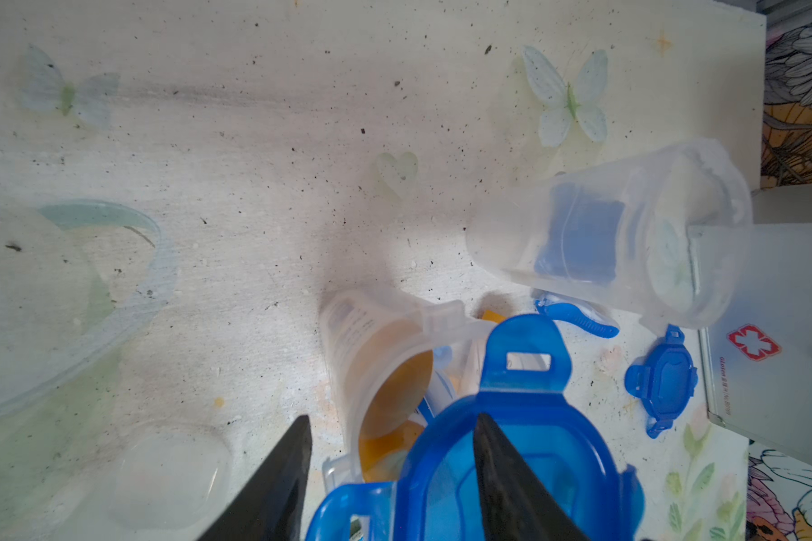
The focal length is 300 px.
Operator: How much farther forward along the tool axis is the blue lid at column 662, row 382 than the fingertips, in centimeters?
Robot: 18.8 centimetres
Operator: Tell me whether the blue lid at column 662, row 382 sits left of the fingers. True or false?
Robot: false
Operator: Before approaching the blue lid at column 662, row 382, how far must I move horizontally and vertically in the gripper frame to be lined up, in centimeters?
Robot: 30.4 centimetres to the right, 18.2 centimetres down
